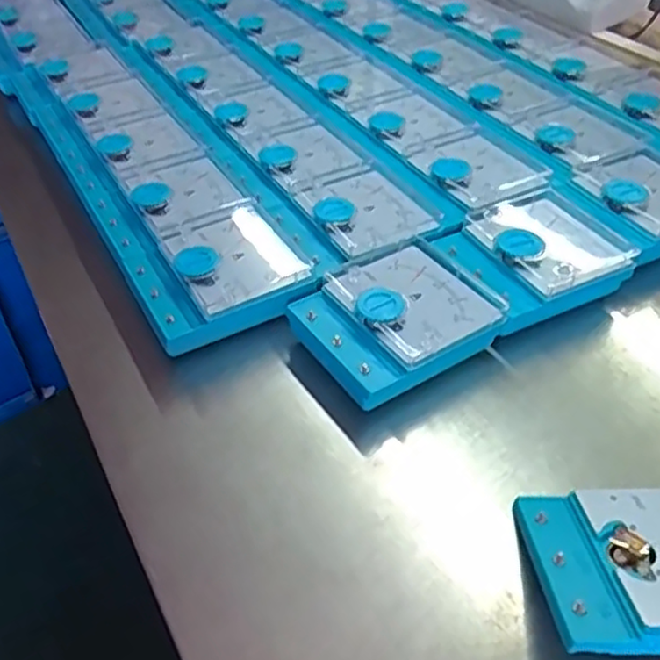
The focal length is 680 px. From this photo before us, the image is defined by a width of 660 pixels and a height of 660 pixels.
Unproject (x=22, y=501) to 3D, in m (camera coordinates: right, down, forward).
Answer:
(-0.607, 0.339, 1.335)

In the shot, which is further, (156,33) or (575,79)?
(156,33)

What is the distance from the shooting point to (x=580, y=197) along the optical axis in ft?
1.786

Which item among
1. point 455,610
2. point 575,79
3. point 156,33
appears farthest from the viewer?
point 156,33

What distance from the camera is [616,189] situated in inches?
21.09

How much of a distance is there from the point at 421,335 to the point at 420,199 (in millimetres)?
164

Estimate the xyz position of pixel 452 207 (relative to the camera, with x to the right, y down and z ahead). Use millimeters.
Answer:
(97, -97, 536)

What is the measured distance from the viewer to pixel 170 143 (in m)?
0.615

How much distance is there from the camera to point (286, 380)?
46.0cm

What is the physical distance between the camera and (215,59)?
0.747 m

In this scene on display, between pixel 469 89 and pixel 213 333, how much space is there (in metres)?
0.387

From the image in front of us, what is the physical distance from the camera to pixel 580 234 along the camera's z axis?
50.8 centimetres

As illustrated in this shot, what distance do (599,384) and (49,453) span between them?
1.175 meters

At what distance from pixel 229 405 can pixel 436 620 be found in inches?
7.39

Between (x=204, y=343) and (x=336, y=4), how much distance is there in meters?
0.573

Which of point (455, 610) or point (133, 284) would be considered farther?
point (133, 284)

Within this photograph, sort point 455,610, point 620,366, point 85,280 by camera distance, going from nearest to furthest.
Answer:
1. point 455,610
2. point 620,366
3. point 85,280

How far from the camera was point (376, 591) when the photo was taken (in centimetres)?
35.2

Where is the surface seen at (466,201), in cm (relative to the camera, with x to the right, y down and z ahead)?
(10.8, -10.2, 53.9)

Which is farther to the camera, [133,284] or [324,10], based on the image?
[324,10]

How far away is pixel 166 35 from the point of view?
0.782 m

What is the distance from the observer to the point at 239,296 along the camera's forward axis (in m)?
0.454
